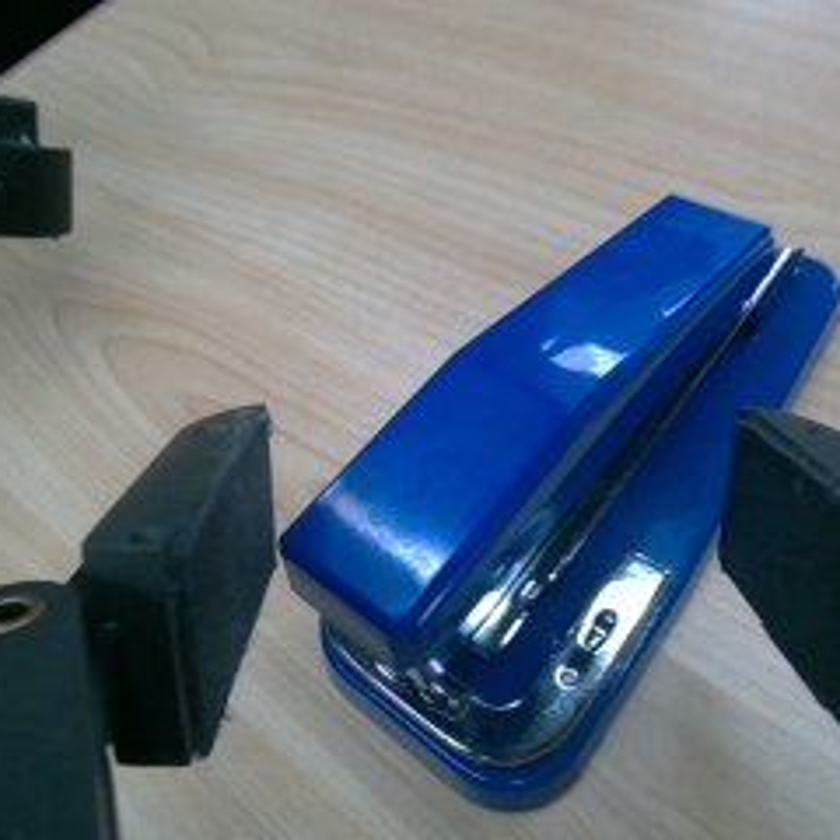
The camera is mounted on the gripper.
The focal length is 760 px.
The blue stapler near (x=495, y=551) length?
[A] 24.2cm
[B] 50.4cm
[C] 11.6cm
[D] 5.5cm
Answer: C
